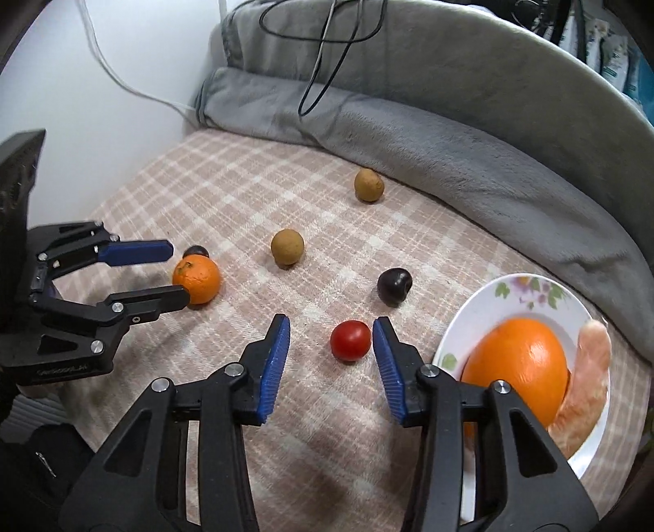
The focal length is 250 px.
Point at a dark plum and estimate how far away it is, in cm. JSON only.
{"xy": [393, 287], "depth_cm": 16.2}
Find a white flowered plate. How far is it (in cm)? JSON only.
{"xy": [526, 287], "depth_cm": 14.0}
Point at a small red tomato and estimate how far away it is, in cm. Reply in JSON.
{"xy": [350, 340], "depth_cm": 13.8}
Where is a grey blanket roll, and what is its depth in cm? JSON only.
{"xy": [436, 147], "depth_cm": 20.5}
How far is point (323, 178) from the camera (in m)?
0.252
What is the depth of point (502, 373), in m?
0.086
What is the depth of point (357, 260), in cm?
19.3
